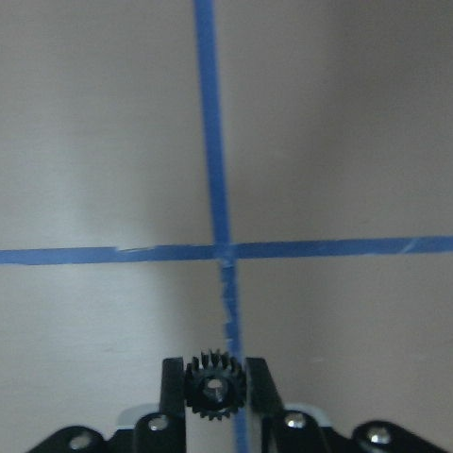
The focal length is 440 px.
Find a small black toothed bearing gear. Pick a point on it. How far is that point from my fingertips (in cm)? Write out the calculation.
Where the fingertips would meet: at (213, 385), depth ≈ 16.0 cm
Small black toothed bearing gear: at (216, 381), depth ≈ 14.2 cm
Ahead = object depth − fingertip depth = 14.2 − 16.0 = -1.8 cm
Right of the fingertips ≈ -0.1 cm
Down from the fingertips ≈ -0.8 cm
Distance = √(ahead² + right² + down²) = √((-1.8)² + (-0.1)² + (-0.8)²) = 2.0 cm
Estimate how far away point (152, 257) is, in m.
0.261
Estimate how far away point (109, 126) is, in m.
0.242
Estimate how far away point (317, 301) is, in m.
0.261
